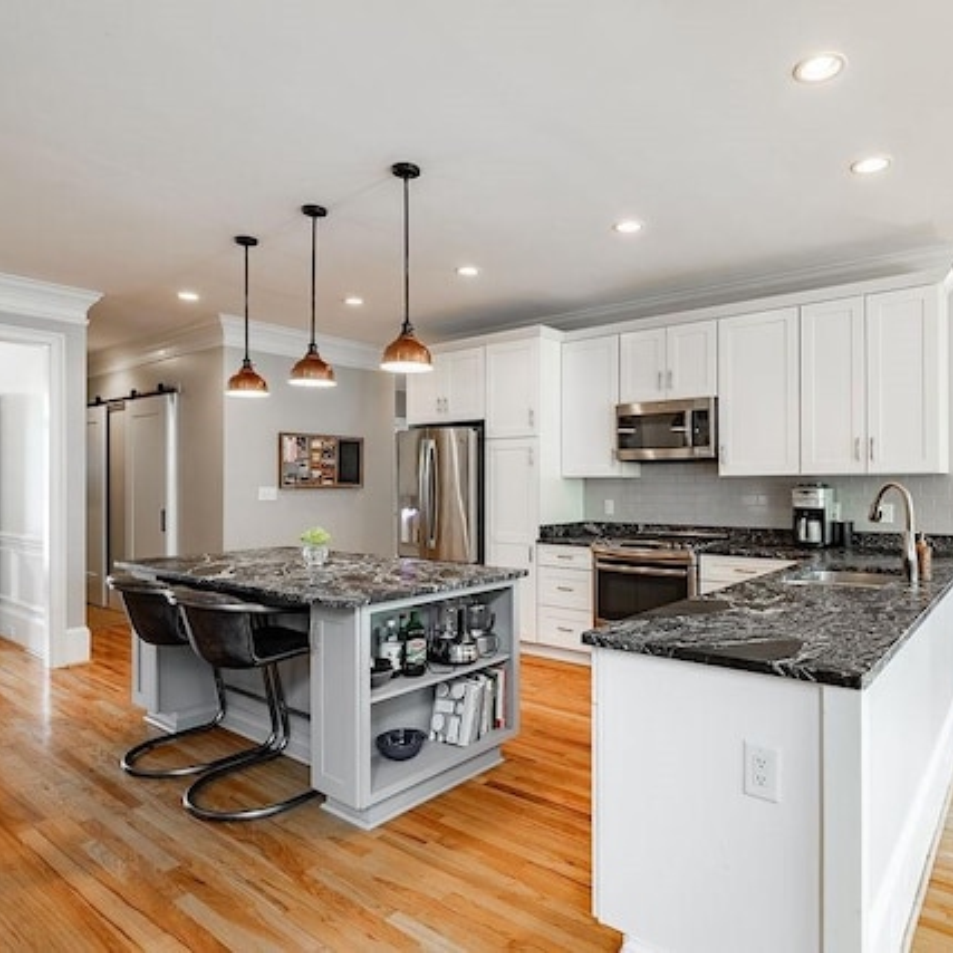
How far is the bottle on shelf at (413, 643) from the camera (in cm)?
283.0
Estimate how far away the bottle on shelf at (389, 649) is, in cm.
277.7
